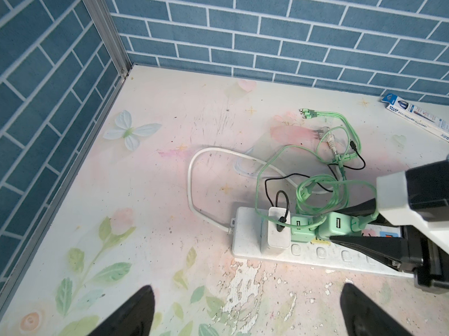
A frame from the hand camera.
(1) How should the white adapter @ column 273, row 230 be displaced, using the camera's left/right, up/down and forward/back directions, so that it sits where the power strip @ column 322, row 254 is? Report lengths in centimetres.
Solution: right: 8.7 centimetres, down: 4.7 centimetres, forward: 4.7 centimetres
(2) Does moving the gripper forward 11 centimetres result in the fingertips passing the green adapter @ column 299, row 231? Return a boolean.
Solution: false
(3) Which horizontal side of the robot's hand does the green adapter @ column 299, row 231 occupy in the photo?
Solution: right
